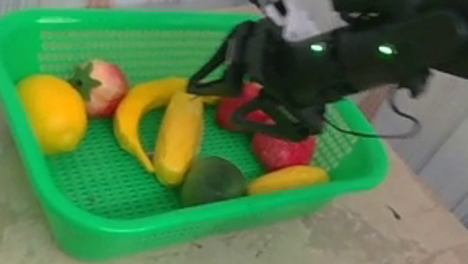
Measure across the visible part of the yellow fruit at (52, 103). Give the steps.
Actual span: about 7.7 cm
Endpoints: (40, 75), (72, 149)
Apparent span = sqrt((72 - 40)^2 + (149 - 75)^2) = 81 px
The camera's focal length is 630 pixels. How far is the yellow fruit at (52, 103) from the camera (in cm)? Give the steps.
Distance from the camera = focal length * actual span / apparent span = 630 * 7.7 / 81 = 59.9 cm
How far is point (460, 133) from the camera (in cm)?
85.2
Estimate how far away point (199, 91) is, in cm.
56.6
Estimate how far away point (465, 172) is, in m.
0.862
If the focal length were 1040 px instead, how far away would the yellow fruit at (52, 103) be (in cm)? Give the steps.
Distance from the camera = focal length * actual span / apparent span = 1040 * 7.7 / 81 = 98.9 cm
